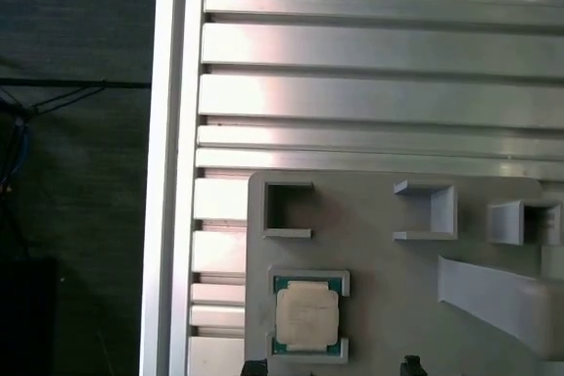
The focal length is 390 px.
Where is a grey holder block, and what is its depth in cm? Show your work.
Position in the image: (518, 221)
Opposite edges: (488, 222), (561, 222)
Apparent span = 561 - 488 = 73 px
Real span ~ 4.6 cm
Distance = focal length * real span / apparent span = 390 * 4.6 / 73 = 24.6 cm
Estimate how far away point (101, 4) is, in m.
1.18
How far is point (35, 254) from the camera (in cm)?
114.5
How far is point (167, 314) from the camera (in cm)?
29.6
